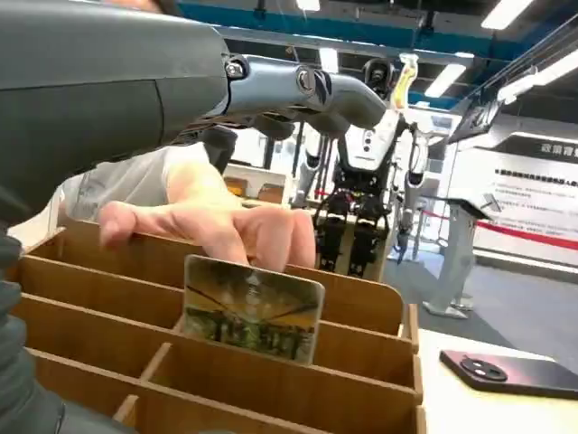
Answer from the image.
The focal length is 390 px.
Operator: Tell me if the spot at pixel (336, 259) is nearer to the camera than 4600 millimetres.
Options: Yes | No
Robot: Yes
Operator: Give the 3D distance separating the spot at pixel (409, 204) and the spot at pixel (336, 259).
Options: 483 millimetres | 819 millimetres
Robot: 483 millimetres
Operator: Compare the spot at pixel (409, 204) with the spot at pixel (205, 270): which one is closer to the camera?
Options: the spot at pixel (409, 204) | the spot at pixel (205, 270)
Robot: the spot at pixel (205, 270)
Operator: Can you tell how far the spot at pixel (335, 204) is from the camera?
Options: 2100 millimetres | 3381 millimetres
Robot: 2100 millimetres
